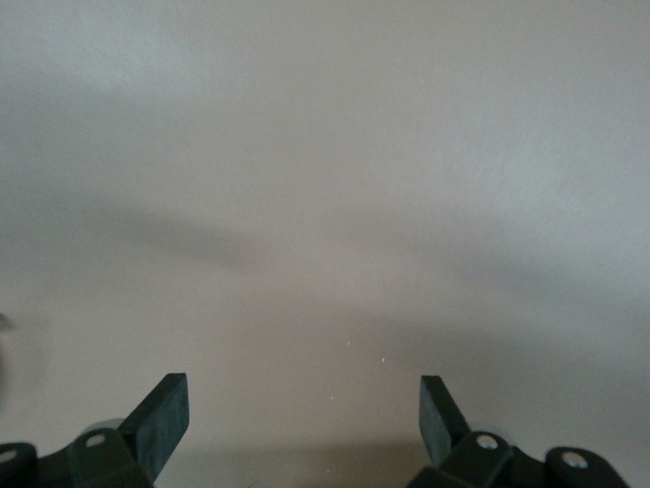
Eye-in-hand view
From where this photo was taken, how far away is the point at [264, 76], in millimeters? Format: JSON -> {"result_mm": 287}
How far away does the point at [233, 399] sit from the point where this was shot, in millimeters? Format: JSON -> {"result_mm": 356}
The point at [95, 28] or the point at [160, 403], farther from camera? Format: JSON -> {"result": "point at [95, 28]"}
